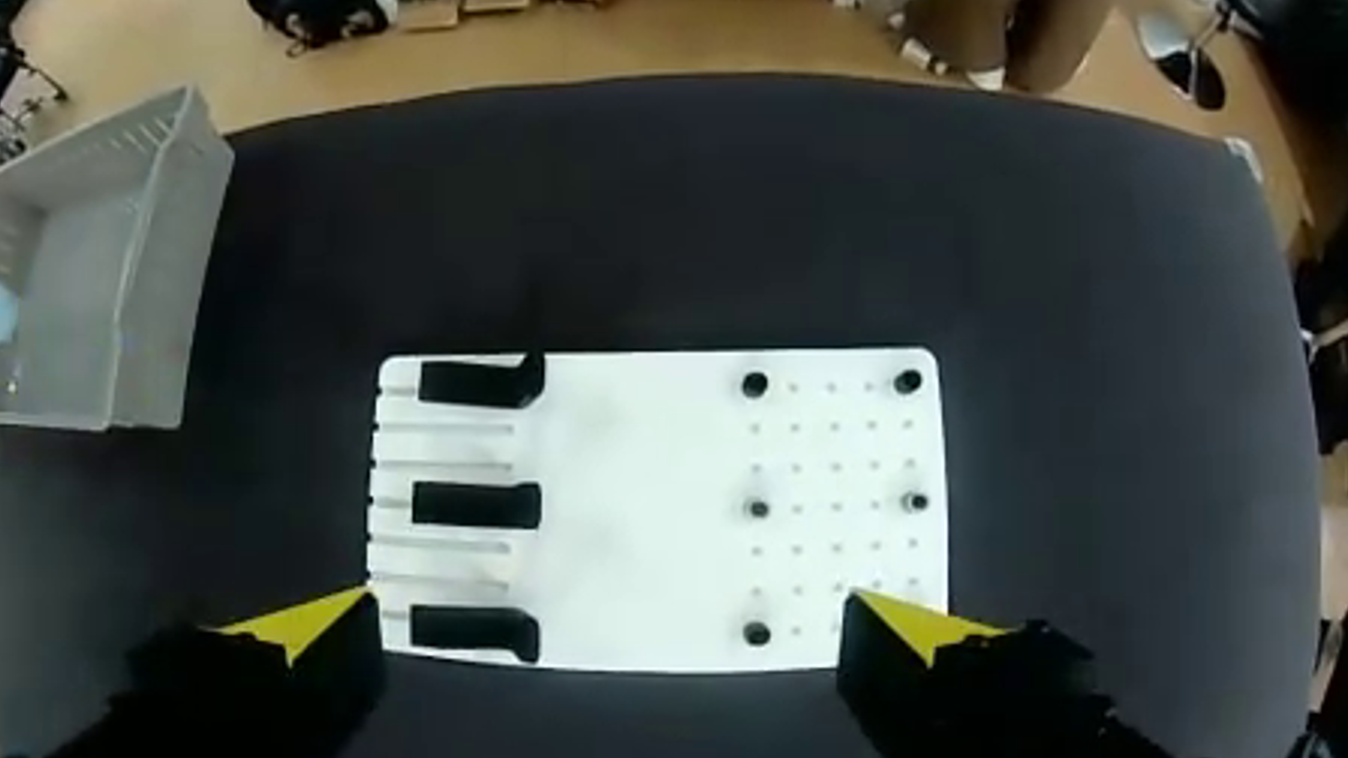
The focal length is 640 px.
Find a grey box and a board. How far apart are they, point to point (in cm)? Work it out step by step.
Grey box: pixel (100, 266), depth ≈ 39.0 cm
Board: pixel (669, 434), depth ≈ 30.9 cm
Offset in the image plane ≈ 47.9 cm
Depth offset = 39.0 - 30.9 = 8.1 cm
Total distance = √(offset in the image plane² + depth offset²) = √(47.9² + 8.1²) = 48.6 cm
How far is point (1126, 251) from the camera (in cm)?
31.9
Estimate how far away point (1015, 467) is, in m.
0.29
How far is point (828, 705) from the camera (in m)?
0.27
